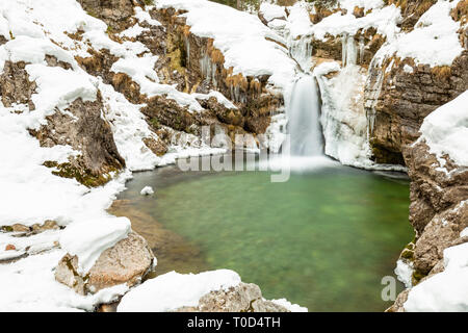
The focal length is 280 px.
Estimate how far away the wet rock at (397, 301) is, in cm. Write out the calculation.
Edges: (410, 289), (390, 312)
Actual span ≈ 34.3 cm
Apparent span = √((410 − 390)² + (312 − 289)²) = 30 px
Distance from the camera = focal length × actual span ÷ apparent span = 280 × 34.3 ÷ 30 = 320.1 cm
